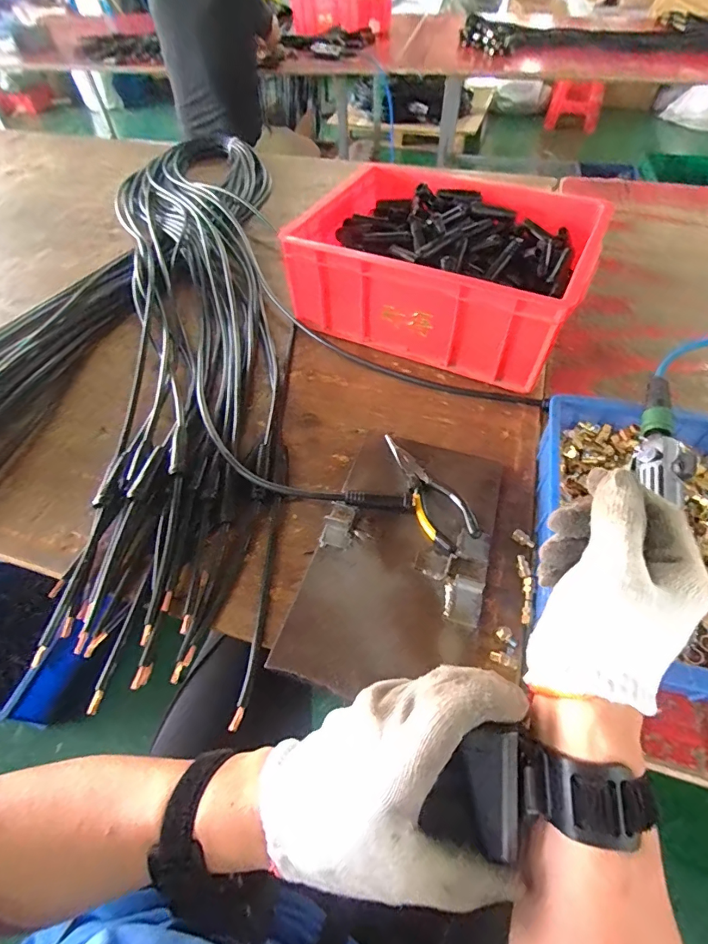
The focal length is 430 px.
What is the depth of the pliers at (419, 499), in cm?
49.0
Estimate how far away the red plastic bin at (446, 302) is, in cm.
68.4
